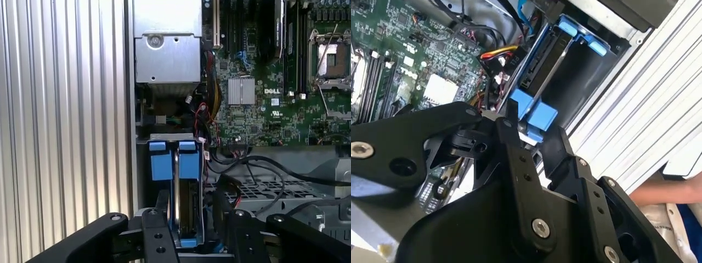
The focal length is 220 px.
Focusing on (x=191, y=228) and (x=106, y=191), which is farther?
(x=106, y=191)

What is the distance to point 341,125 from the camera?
365 mm

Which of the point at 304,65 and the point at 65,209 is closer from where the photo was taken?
the point at 304,65

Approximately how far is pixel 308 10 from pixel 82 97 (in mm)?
396

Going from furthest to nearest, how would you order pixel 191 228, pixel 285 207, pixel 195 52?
pixel 285 207
pixel 191 228
pixel 195 52

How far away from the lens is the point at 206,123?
11.14 inches

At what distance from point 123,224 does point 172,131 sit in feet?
0.556

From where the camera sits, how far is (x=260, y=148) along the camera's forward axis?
373 mm

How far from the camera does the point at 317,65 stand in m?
0.354

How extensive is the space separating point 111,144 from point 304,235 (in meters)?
0.333

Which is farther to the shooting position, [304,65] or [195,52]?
[304,65]

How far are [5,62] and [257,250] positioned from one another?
17.97 inches

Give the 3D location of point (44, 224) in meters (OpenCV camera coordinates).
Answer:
(-0.234, 0.162, 0.382)

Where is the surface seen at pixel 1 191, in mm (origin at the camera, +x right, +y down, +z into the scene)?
(-307, 100, 378)

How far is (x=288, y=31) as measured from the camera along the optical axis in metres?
0.339

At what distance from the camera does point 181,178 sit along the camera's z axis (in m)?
0.226

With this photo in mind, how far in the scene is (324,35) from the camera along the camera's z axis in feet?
1.150

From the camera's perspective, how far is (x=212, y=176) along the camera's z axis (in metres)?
0.369

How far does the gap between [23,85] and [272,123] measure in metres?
0.426

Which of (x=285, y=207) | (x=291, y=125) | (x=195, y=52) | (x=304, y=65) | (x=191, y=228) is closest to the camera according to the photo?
(x=195, y=52)

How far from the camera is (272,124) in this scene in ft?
1.183

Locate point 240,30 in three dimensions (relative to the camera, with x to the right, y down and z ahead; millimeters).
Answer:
(104, -167, 346)

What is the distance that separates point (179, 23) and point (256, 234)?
19.1cm
